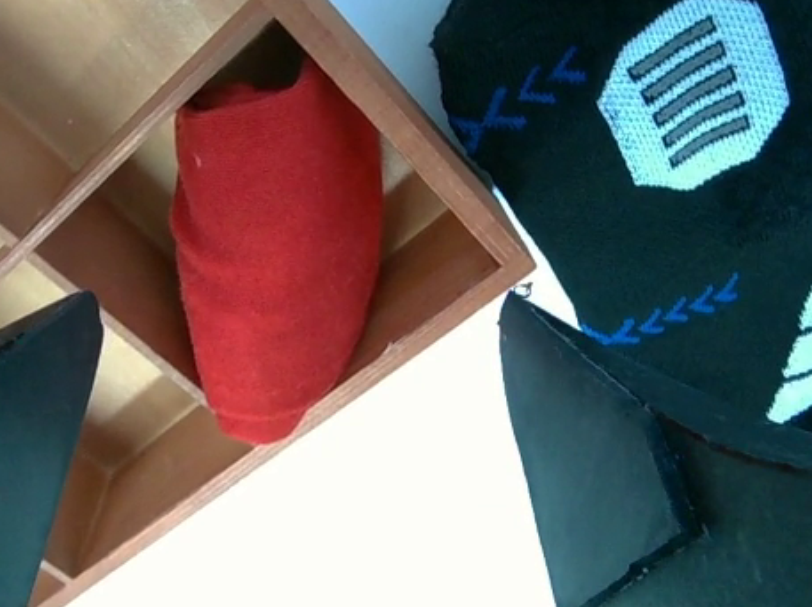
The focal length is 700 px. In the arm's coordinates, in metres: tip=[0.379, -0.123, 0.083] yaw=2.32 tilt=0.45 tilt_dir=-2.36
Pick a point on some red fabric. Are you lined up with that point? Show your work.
Red fabric: pixel (278, 204)
Going straight down, the gripper lands at: (300, 278)
Error right in the image ≈ -0.005 m
Error up in the image ≈ 0.018 m
Image right, in the arm's axes = (cos(yaw), sin(yaw)) = (cos(2.32), sin(2.32)) = (-0.681, 0.732)
Image up, in the arm's axes = (-sin(yaw), cos(yaw)) = (-0.732, -0.681)
Move = error right × image right + error up × image up = -0.005 × (-0.681, 0.732) + 0.018 × (-0.732, -0.681) = (-0.010, -0.016) m
New position = tip + move = (0.379, -0.123) + (-0.010, -0.016) = (0.369, -0.139) m
Distance to move = √((-0.010)² + (-0.016)²) = 0.019 m
Lined up (within 0.02 m)? 0.019 < 0.02, so yes
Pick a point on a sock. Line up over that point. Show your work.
Sock: pixel (640, 70)
Going straight down, the gripper lands at: (300, 278)
Error right in the image ≈ 0.086 m
Error up in the image ≈ 0.041 m
Image right, in the arm's axes = (cos(yaw), sin(yaw)) = (cos(2.32), sin(2.32)) = (-0.681, 0.732)
Image up, in the arm's axes = (-sin(yaw), cos(yaw)) = (-0.732, -0.681)
Move = error right × image right + error up × image up = 0.086 × (-0.681, 0.732) + 0.041 × (-0.732, -0.681) = (-0.089, 0.035) m
New position = tip + move = (0.379, -0.123) + (-0.089, 0.035) = (0.290, -0.088) m
Distance to move = √((-0.089)² + 0.035²) = 0.096 m
Lined up before moving (within 0.02 m)? 0.096 ≥ 0.02, so no
